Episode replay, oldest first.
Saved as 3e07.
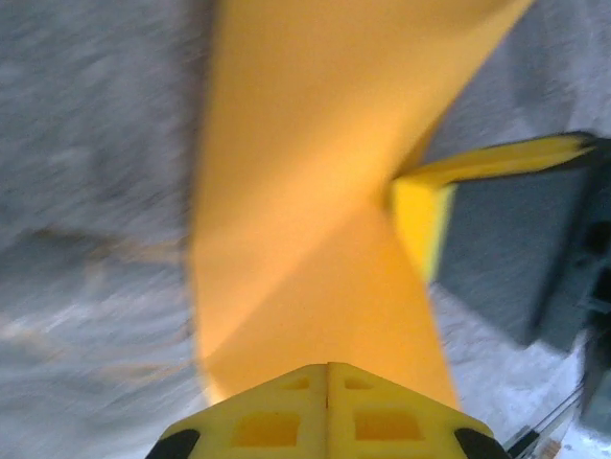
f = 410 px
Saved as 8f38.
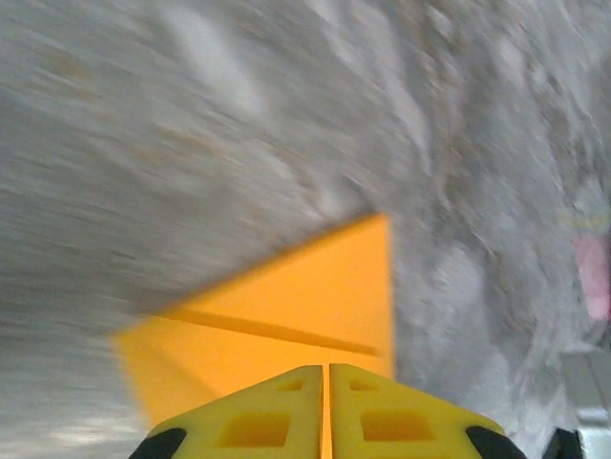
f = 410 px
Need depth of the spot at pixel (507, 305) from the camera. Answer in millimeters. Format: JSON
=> {"estimate_mm": 253}
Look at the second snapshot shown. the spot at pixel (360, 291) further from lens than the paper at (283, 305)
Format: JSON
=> {"estimate": true}
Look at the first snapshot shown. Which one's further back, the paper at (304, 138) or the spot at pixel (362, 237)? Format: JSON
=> {"estimate": "spot at pixel (362, 237)"}
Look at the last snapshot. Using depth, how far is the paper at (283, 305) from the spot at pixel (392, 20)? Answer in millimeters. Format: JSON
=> {"estimate_mm": 102}
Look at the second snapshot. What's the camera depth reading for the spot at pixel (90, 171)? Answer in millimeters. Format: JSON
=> {"estimate_mm": 91}
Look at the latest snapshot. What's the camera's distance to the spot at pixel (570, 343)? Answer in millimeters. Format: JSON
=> {"estimate_mm": 370}
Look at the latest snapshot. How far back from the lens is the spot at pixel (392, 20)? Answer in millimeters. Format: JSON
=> {"estimate_mm": 137}
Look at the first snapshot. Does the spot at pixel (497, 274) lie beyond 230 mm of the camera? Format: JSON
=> {"estimate": false}
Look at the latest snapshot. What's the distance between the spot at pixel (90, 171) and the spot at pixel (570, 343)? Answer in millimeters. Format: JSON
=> {"estimate_mm": 424}
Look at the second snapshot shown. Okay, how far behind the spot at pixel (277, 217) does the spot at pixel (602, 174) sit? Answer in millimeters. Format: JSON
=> {"estimate_mm": 194}
